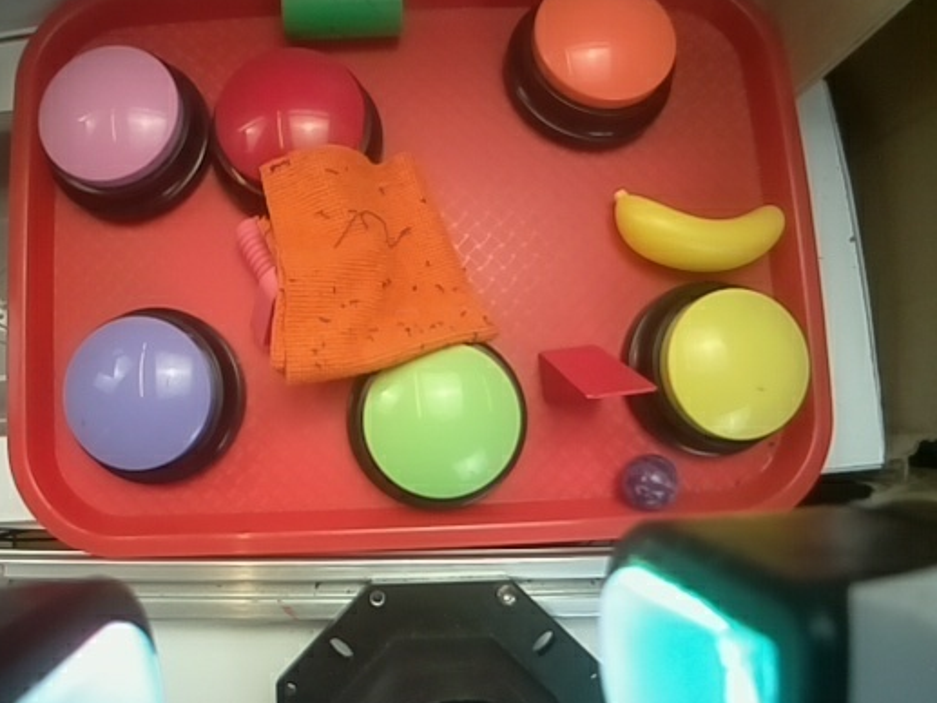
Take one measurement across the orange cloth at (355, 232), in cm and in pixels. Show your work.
Physical span ≈ 10.1 cm
Edge pixels: (333, 145), (389, 368)
Apparent span = √((389 − 333)² + (368 − 145)²) = 230 px
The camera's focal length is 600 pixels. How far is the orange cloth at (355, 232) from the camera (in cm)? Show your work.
Distance from the camera = focal length × physical span ÷ apparent span = 600 × 10.1 ÷ 230 = 26.3 cm
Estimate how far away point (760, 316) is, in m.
0.270
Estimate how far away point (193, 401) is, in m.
0.265
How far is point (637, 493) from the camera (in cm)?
28.1
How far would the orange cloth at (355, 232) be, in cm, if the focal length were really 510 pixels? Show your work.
Distance from the camera = focal length × physical span ÷ apparent span = 510 × 10.1 ÷ 230 = 22.4 cm
